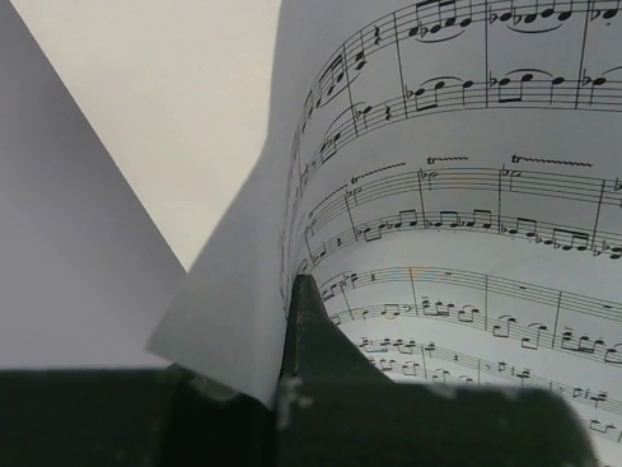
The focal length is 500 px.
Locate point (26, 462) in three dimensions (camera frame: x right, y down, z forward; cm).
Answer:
(-1.7, 1.4, 3.0)

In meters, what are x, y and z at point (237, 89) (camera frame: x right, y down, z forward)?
(-0.023, -0.045, 0.157)

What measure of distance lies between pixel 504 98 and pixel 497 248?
5.1 cm

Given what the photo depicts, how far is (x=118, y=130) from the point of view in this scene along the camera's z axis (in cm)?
20.6

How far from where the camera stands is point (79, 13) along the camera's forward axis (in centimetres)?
17.1

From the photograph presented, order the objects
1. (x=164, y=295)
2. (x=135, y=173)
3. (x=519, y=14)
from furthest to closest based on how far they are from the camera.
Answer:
1. (x=164, y=295)
2. (x=135, y=173)
3. (x=519, y=14)

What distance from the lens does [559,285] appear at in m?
0.159

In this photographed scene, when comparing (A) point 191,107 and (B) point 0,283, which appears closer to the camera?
(A) point 191,107

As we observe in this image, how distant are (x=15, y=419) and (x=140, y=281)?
0.926ft

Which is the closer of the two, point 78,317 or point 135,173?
point 135,173

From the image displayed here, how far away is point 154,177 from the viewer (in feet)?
0.709

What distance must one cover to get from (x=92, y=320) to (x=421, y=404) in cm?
27.9

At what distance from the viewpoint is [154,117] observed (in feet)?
0.615

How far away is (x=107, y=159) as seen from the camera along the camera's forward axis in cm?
27.7

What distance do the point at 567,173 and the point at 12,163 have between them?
0.239m

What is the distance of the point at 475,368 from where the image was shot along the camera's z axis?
19.7 cm

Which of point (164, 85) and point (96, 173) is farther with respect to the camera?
point (96, 173)

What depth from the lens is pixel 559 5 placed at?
0.113 m

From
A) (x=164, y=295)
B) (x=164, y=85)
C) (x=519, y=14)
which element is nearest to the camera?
(x=519, y=14)

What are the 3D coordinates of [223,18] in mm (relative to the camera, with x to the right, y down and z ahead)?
(-25, -61, 141)

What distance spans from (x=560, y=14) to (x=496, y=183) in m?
0.049

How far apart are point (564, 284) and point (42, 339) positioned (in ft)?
0.798

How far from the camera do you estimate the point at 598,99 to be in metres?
0.120
